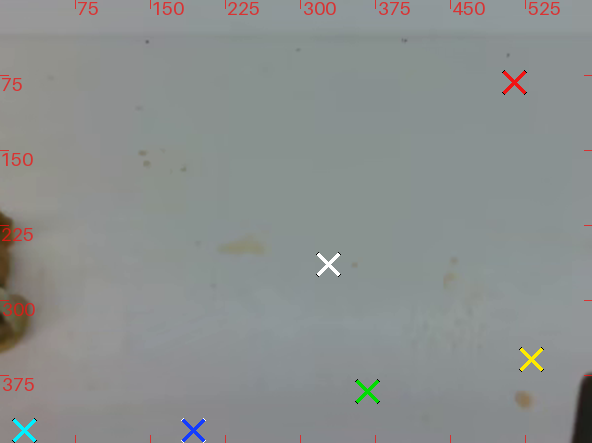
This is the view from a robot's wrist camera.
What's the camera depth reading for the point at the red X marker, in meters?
0.54 m
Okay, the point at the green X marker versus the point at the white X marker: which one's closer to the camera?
the point at the green X marker
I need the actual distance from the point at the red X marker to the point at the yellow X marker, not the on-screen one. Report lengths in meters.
0.24 m
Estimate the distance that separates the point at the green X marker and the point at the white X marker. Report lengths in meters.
0.08 m
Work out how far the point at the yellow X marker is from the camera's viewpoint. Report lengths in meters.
0.36 m
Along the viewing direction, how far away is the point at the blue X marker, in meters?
0.32 m
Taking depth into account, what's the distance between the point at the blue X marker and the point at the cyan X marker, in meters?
0.06 m
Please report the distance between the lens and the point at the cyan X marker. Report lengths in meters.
0.32 m
